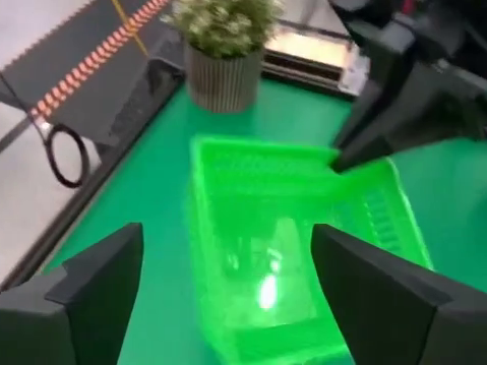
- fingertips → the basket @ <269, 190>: 11.4 cm
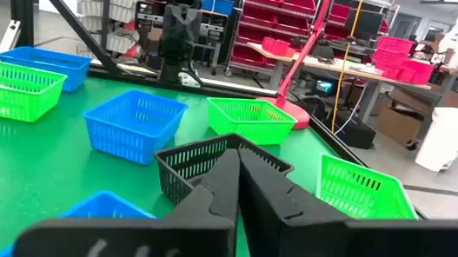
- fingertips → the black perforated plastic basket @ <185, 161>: 27.5 cm
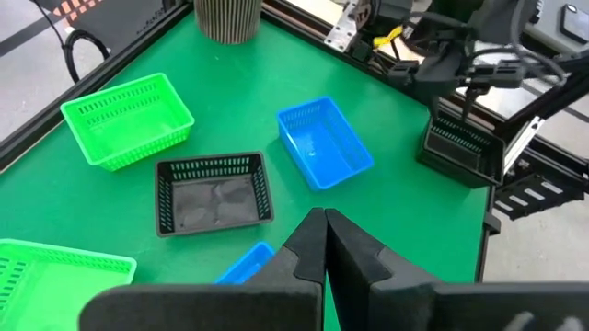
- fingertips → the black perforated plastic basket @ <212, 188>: 38.9 cm
